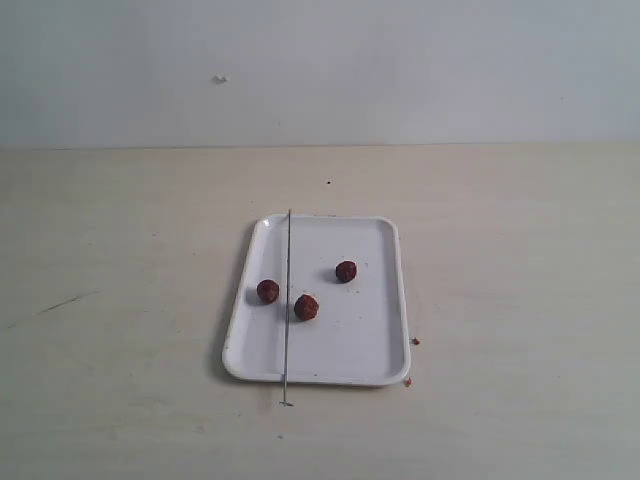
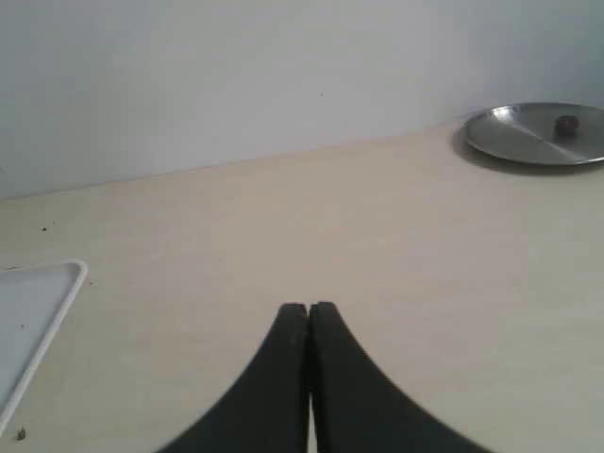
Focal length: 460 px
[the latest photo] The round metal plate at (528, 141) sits 24.0 inches from the camera.
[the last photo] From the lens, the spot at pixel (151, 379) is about 13.7 inches away.
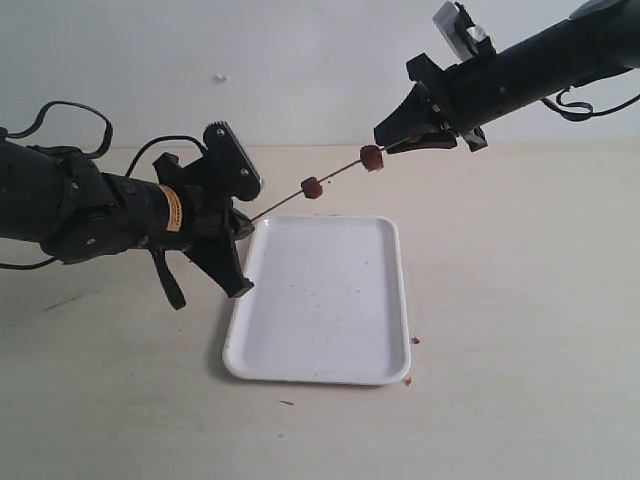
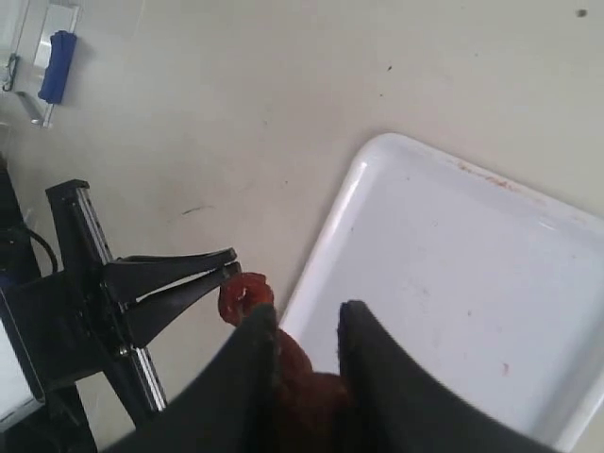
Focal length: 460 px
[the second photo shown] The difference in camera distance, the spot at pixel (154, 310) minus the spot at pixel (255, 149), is -10.2 inches.
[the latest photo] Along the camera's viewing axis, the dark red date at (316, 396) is 3.9 inches out.
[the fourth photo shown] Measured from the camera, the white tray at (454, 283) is 10.5 inches away.
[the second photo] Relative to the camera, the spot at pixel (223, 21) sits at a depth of 22.7 inches.
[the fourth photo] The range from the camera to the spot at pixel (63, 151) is 38.5 inches.
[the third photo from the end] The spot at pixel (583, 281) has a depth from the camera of 15.2 inches.
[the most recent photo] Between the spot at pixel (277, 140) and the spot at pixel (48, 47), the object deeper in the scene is the spot at pixel (48, 47).
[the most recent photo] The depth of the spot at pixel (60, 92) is 41.8 inches.
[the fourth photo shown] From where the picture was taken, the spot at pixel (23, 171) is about 49.4 inches away.
